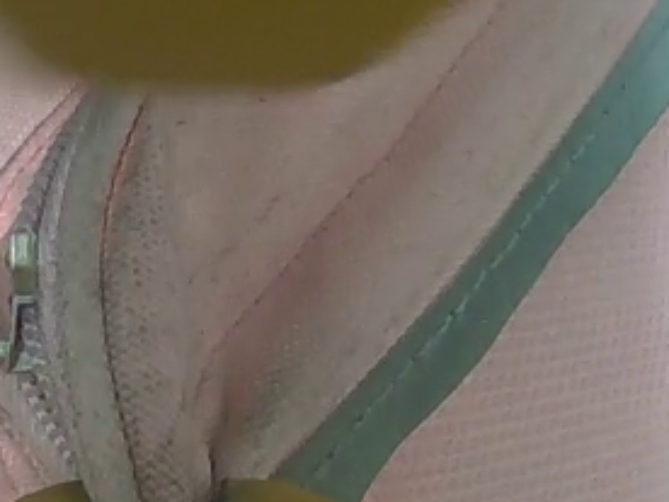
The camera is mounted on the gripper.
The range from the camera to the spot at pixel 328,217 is 11.4 centimeters.
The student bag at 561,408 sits 13.6 centimeters from the camera.
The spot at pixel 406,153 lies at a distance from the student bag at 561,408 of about 4.1 centimeters.
